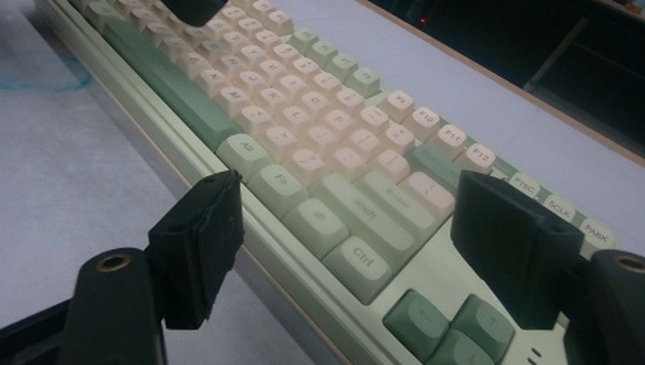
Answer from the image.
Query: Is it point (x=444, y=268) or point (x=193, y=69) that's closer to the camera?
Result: Going with point (x=444, y=268).
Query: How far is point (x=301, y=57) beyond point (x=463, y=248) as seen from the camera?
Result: 12.1 centimeters behind.
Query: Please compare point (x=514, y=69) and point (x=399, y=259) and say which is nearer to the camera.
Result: Going with point (x=399, y=259).
